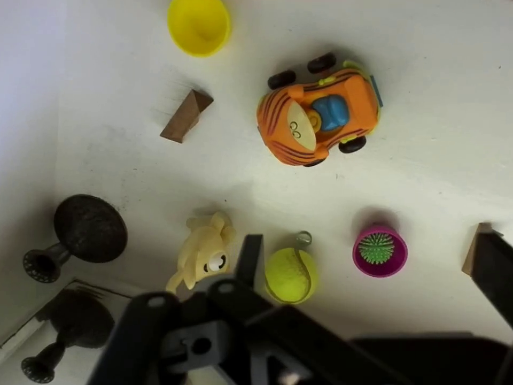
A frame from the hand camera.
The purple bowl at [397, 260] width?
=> The physical width of the purple bowl at [397, 260] comes out to 6.0 centimetres.
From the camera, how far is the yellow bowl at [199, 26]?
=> From the viewpoint of this photo, the yellow bowl at [199, 26] is 38.5 centimetres away.
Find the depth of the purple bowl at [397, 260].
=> The camera sees the purple bowl at [397, 260] at a depth of 43.8 centimetres.
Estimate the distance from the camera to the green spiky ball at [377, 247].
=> Relative to the camera, the green spiky ball at [377, 247] sits at a depth of 44.4 centimetres.
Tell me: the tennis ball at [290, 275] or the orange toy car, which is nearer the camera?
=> Between the tennis ball at [290, 275] and the orange toy car, the one closer to the camera is the orange toy car.
